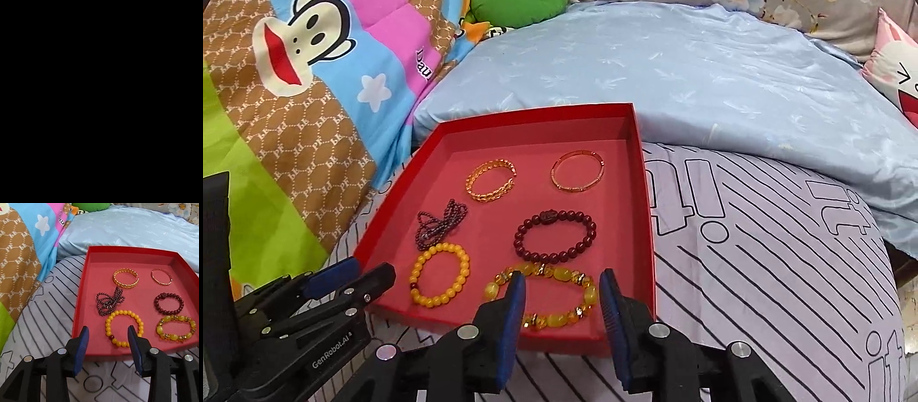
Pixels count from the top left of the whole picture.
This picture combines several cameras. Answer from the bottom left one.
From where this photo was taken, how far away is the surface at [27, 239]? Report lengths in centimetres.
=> around 19.8 centimetres
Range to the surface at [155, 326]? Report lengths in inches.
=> around 7.1 inches
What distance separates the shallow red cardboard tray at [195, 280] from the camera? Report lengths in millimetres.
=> around 196 millimetres
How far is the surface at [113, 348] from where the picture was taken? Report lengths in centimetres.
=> around 16.2 centimetres
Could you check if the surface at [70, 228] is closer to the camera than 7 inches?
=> no
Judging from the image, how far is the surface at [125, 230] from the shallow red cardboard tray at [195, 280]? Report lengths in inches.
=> around 11.6 inches
